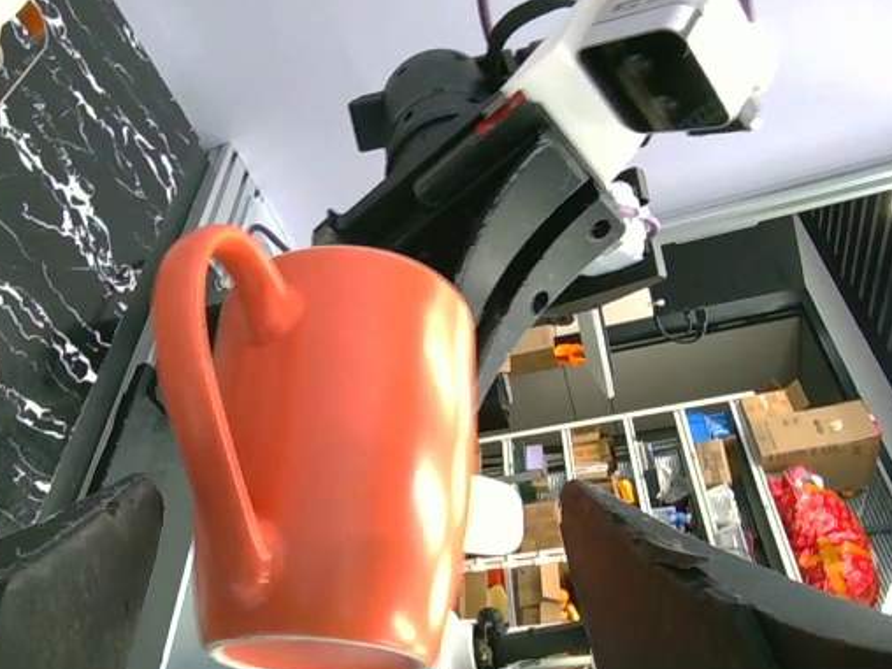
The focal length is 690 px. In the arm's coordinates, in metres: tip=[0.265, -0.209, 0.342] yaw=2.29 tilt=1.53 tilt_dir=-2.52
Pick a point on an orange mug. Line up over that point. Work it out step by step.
Orange mug: at (332, 474)
Where the gripper would land: (292, 494)
Error right in the image ≈ 0.004 m
Error up in the image ≈ 0.006 m
Image right, in the arm's axes = (cos(yaw), sin(yaw)) = (cos(2.29), sin(2.29)) = (-0.659, 0.752)
Image up, in the arm's axes = (-sin(yaw), cos(yaw)) = (-0.752, -0.659)
Move = error right × image right + error up × image up = 0.004 × (-0.659, 0.752) + 0.006 × (-0.752, -0.659) = (-0.007, -0.001) m
New position = tip + move = (0.265, -0.209) + (-0.007, -0.001) = (0.258, -0.210) m
Length of the move = √((-0.007)² + (-0.001)²) = 0.007 m
Already lined up (within 0.02 m)? 0.007 < 0.02, so yes
